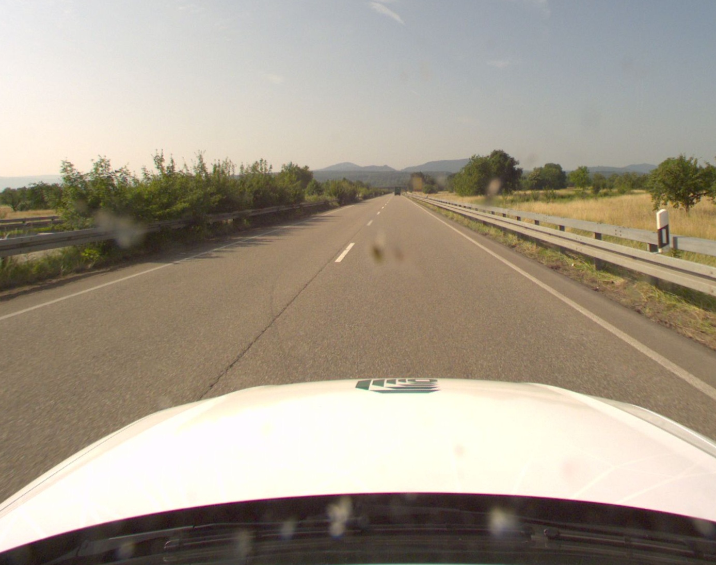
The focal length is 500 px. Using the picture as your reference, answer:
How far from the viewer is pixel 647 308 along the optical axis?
6722mm

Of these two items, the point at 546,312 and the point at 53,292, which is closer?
the point at 546,312

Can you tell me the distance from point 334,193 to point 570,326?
5378cm

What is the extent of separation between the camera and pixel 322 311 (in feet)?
21.8

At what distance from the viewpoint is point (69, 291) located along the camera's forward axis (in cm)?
833

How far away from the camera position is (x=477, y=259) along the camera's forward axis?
11064 mm

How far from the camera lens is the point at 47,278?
10.0 metres

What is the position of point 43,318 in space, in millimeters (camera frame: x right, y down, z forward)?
(-3810, 386, 6533)

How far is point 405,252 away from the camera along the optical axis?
1253 centimetres

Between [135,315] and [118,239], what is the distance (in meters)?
6.84

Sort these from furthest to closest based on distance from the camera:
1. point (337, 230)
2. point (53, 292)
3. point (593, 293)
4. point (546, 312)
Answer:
1. point (337, 230)
2. point (53, 292)
3. point (593, 293)
4. point (546, 312)

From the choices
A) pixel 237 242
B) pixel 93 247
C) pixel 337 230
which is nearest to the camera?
pixel 93 247

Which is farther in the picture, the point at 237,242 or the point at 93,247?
the point at 237,242

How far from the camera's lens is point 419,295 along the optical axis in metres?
7.50

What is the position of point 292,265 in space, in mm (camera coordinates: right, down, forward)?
(-1336, -374, 10571)

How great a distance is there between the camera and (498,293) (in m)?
7.46

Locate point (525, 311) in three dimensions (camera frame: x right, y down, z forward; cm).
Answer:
(213, 34, 639)

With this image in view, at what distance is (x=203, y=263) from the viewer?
37.2 feet

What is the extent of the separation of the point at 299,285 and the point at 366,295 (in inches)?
53.4

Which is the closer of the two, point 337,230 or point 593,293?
point 593,293

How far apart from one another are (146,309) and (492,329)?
4504mm

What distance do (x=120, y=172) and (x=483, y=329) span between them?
12314mm

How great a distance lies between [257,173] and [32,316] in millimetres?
21288
